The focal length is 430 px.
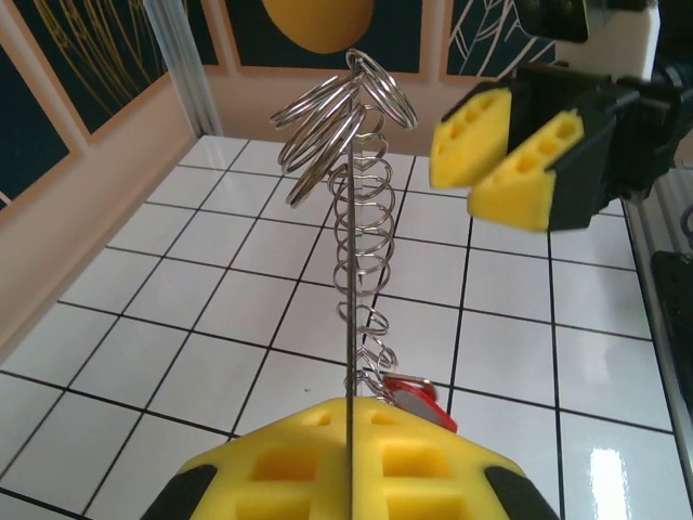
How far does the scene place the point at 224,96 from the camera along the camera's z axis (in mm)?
794

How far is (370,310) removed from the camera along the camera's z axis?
48.7cm

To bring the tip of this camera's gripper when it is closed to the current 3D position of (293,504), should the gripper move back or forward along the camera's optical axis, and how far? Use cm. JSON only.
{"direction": "back", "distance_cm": 3.4}

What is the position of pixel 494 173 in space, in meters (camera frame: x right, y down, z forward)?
(0.072, -0.042, 0.205)

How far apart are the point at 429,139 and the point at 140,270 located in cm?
50.3

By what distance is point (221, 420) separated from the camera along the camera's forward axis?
1.400 feet

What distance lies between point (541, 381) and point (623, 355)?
94 millimetres

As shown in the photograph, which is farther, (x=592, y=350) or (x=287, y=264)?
(x=287, y=264)

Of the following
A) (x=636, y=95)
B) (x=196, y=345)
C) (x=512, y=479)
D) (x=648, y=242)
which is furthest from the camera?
(x=648, y=242)

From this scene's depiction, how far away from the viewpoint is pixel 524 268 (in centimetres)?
52.9

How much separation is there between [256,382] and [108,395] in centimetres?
15.9

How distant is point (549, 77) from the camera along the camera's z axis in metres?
0.226

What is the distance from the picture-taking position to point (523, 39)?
23.35 inches

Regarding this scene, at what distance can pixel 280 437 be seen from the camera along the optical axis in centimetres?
7.4

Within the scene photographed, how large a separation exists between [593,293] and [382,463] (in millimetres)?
511

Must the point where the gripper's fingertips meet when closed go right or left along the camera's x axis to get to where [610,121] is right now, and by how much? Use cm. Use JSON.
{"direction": "right", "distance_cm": 11.7}

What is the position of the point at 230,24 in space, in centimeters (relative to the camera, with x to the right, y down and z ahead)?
(-18.7, -38.9, 69.5)

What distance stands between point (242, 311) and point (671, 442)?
1.478ft

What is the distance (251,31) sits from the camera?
69.4 centimetres

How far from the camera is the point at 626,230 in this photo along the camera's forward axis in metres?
0.558

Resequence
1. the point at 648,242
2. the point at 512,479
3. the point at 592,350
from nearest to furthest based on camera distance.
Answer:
the point at 512,479, the point at 592,350, the point at 648,242

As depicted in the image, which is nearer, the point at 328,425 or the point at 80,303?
the point at 328,425

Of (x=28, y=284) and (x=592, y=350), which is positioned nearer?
(x=592, y=350)

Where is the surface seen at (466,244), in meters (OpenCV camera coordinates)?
(0.160, -0.024, 0.564)

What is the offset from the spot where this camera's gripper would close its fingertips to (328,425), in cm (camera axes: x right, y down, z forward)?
(-0.4, -0.4, -1.5)

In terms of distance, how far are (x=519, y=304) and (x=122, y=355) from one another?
0.459 meters

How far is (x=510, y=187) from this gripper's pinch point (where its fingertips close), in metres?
0.146
